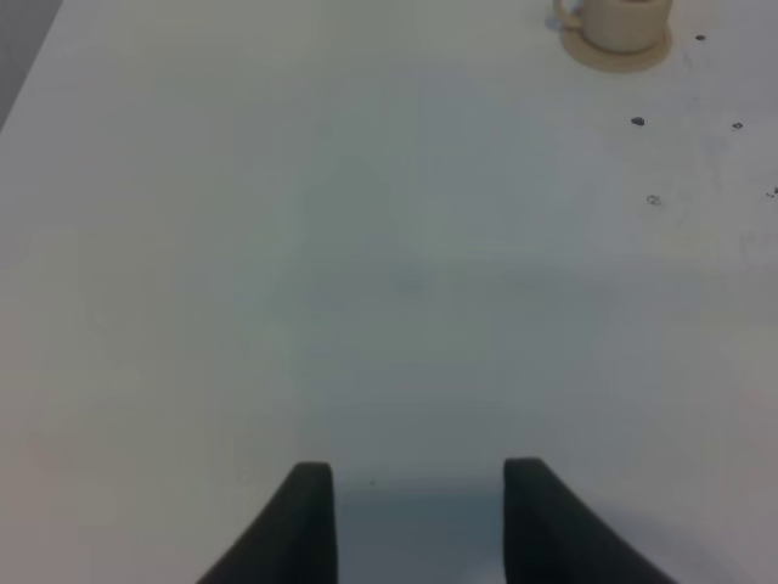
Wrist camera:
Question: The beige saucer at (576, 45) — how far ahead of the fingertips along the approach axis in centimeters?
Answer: 42.2

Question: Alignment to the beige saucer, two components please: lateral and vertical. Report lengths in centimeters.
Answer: right by 12.0, up by 3.5

